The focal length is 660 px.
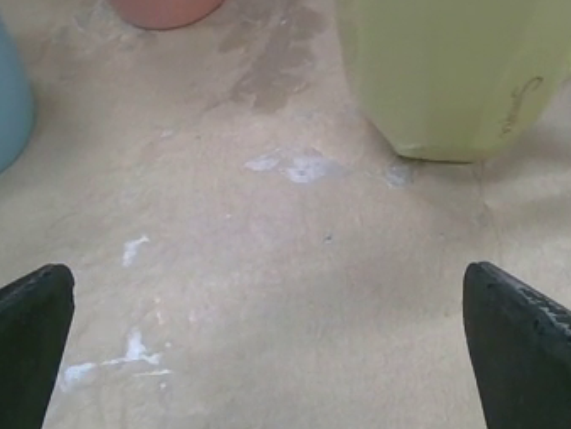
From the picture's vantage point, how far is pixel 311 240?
0.803 feet

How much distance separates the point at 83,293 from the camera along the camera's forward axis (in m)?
0.247

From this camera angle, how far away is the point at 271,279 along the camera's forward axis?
0.240m

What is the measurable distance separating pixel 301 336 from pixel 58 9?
19.7 cm

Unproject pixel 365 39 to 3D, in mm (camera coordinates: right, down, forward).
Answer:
(23, -51, 186)

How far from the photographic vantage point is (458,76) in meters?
0.182

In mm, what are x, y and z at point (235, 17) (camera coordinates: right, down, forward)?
(-23, -89, 294)

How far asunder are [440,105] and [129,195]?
5.09 inches

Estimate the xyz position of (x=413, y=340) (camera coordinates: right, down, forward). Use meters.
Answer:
(0.043, 0.043, 0.226)

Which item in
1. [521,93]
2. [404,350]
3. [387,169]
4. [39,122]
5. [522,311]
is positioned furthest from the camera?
[39,122]

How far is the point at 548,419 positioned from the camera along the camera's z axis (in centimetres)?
10.0

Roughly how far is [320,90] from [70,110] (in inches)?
4.25

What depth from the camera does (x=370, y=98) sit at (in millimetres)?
214

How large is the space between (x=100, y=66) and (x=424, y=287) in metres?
0.171

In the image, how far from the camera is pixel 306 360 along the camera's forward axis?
0.227 meters

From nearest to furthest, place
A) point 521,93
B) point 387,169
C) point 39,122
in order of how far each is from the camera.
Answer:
point 521,93 < point 387,169 < point 39,122

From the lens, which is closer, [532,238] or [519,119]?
[519,119]

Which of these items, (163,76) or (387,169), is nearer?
(387,169)

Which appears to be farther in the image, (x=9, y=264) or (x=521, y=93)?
(x=9, y=264)

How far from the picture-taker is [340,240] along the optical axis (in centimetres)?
24.3

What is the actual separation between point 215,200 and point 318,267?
0.161 ft

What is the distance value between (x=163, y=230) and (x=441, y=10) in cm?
14.1

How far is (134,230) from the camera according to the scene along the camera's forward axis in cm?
25.5
